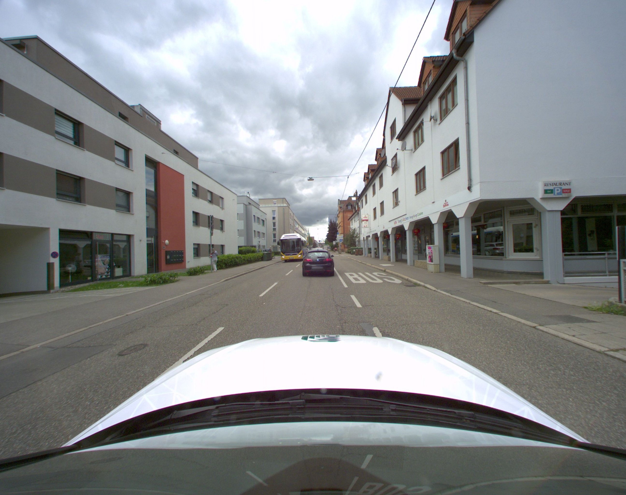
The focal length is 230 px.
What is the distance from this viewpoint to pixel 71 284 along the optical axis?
11398 mm

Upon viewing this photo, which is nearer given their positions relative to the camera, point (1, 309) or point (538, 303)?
point (538, 303)

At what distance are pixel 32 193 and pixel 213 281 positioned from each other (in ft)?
26.0

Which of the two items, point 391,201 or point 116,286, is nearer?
point 116,286

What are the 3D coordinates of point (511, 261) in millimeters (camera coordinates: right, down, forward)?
(8922, 676, 10768)

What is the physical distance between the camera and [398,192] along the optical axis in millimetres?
18531

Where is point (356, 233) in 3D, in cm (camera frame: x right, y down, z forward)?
(792, -249, 4724)

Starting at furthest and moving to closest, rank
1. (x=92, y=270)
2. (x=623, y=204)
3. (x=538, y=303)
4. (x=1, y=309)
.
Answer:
(x=92, y=270)
(x=623, y=204)
(x=1, y=309)
(x=538, y=303)

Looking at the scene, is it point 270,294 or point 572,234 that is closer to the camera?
point 270,294

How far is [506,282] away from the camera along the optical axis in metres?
8.76

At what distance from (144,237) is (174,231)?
3494 millimetres

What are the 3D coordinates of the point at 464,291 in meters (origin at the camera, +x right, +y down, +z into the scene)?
(4.79, 1.47, 7.62)

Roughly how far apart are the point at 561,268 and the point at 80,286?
868 inches

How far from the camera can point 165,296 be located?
8.23 metres

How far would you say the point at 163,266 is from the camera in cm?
1781

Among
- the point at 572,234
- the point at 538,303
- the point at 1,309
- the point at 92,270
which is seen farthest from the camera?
the point at 92,270

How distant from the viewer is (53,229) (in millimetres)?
10506

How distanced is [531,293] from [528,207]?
5505 mm

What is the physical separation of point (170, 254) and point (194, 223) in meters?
5.69

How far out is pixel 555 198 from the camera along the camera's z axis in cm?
874

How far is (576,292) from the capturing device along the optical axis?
275 inches

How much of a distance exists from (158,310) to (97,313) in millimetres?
1383

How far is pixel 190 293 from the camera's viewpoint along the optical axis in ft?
29.8
